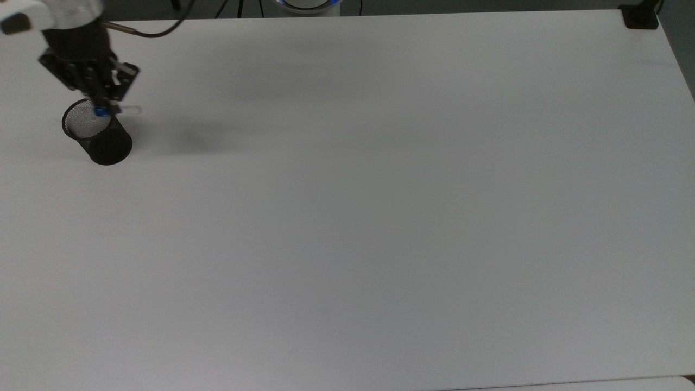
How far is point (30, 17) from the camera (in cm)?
53.4
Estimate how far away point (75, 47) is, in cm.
58.9
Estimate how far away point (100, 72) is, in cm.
65.0
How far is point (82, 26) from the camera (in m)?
0.581
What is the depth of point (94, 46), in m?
0.603
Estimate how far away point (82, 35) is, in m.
0.581
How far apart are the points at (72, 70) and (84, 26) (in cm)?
8.8
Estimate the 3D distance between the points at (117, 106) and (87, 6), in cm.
18.6
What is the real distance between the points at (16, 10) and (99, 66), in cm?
12.5
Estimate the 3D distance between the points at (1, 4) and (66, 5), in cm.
6.4
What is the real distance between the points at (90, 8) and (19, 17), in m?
0.073
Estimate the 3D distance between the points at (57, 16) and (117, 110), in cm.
19.3
